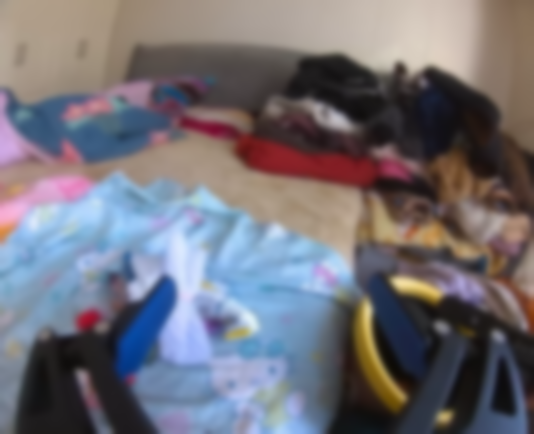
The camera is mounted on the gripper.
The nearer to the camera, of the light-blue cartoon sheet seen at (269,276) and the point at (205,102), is the light-blue cartoon sheet seen at (269,276).
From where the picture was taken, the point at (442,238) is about 73.2 centimeters away.
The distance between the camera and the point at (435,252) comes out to 75.5 centimeters.
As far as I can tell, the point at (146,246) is 31.6 centimeters from the camera.
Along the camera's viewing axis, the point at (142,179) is 58.1 centimeters out.
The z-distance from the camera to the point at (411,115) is 76.0 centimeters.
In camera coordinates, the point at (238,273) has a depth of 33.6 centimeters.
